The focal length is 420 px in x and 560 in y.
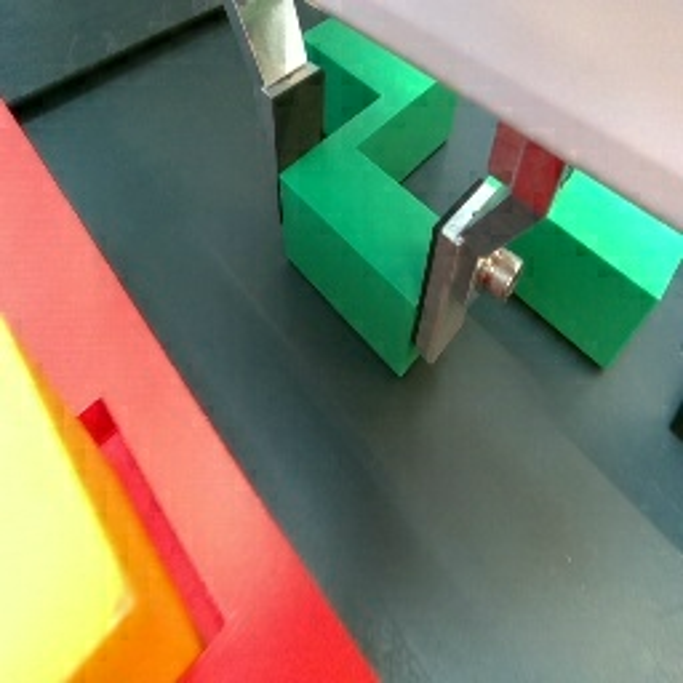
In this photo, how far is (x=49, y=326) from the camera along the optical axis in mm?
87

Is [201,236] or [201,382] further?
[201,236]

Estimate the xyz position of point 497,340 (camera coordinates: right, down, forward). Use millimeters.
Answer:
(61, -1, 155)

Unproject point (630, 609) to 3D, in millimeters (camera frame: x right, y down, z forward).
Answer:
(84, 56, 116)

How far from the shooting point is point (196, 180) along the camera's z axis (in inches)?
7.45

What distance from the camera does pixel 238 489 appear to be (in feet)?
0.239

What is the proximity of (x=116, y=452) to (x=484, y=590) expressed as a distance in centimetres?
9.9

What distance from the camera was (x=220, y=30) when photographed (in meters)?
0.249

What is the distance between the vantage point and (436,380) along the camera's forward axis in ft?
0.482

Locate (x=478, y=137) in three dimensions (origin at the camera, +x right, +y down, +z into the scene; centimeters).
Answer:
(7.3, -7.8, 20.9)

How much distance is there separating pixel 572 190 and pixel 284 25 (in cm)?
11.7

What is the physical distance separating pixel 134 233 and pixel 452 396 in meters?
0.136

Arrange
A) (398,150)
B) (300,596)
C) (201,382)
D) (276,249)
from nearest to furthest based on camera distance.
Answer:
(300,596), (201,382), (276,249), (398,150)

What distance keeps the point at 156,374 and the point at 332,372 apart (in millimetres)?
74

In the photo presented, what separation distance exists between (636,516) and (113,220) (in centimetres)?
20.9

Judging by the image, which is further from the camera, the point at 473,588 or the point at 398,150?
the point at 398,150

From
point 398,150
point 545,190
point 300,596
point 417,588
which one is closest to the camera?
point 300,596

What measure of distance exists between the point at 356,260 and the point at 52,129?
168 mm

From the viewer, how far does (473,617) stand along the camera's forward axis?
0.375ft

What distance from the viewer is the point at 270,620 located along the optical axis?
6.4 centimetres

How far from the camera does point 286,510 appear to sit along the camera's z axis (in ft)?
0.412

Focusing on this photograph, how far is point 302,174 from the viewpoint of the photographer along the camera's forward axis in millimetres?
157

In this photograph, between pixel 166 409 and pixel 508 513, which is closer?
pixel 166 409
